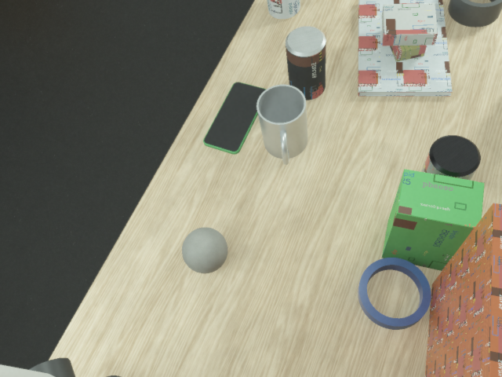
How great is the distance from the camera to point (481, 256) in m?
0.445

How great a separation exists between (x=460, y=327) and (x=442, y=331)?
0.086 m

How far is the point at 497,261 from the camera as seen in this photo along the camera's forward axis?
410mm

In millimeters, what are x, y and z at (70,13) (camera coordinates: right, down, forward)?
(-822, -794, 2134)

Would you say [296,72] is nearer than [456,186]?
No

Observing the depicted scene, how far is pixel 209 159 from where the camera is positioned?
0.829 m

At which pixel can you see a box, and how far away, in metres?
(431, 217), 0.552 metres

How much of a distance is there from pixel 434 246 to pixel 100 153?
1408 mm

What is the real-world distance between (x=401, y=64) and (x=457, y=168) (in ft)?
0.993

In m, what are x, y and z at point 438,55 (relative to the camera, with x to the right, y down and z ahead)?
(0.340, -0.241, 0.850)

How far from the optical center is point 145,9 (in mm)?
2080

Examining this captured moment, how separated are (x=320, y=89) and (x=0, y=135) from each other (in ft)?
4.971

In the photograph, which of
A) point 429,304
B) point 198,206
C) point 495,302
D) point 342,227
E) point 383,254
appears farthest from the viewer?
point 198,206

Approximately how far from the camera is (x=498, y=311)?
1.285ft

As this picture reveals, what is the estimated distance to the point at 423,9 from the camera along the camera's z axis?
2.737 ft

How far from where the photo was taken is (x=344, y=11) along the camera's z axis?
37.24 inches

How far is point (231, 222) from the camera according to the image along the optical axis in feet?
2.519

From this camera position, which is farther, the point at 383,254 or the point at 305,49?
the point at 305,49

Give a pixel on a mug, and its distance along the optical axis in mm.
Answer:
[281,111], 811 mm
